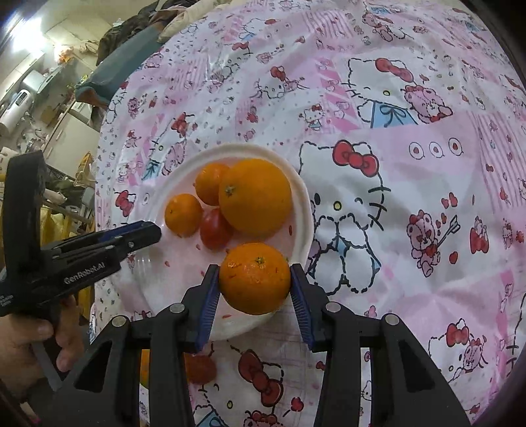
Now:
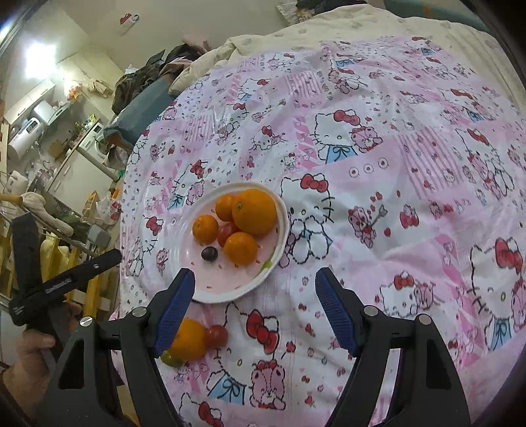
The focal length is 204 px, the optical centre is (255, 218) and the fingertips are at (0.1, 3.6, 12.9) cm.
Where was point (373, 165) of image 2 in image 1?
[442, 146]
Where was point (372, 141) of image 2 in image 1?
[438, 109]
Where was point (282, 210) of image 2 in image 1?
[302, 197]
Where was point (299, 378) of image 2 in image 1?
out of view
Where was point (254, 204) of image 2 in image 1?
[255, 185]
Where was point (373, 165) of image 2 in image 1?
[443, 147]
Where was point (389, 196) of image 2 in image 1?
[462, 202]
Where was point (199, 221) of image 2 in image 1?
[174, 205]
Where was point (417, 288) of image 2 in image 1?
[469, 346]
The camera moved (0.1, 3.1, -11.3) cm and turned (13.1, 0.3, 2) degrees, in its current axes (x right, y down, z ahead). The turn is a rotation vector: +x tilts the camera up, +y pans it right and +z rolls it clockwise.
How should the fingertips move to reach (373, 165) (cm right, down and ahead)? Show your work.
Same point in image 1: (442, 146)
Lens distortion: too large to triangulate
Depth ≈ 23.9 cm
Right of the camera ≈ 16.3 cm
Down from the camera ≈ -7.4 cm
Offset = (right, down, depth) - fingertips = (16.3, -7.4, 23.9) - (0.1, 3.6, 12.9) = (16.2, -11.0, 11.0) cm
If I closed now, would that point be between the fingertips? no
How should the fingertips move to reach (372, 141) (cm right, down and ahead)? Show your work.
Same point in image 1: (438, 109)
Lens distortion: too large to triangulate
Depth ≈ 25.3 cm
Right of the camera ≈ 17.8 cm
Down from the camera ≈ -11.8 cm
Offset = (right, down, depth) - fingertips = (17.8, -11.8, 25.3) - (0.1, 3.6, 12.9) = (17.7, -15.4, 12.4) cm
If I closed now, would that point be between the fingertips? no
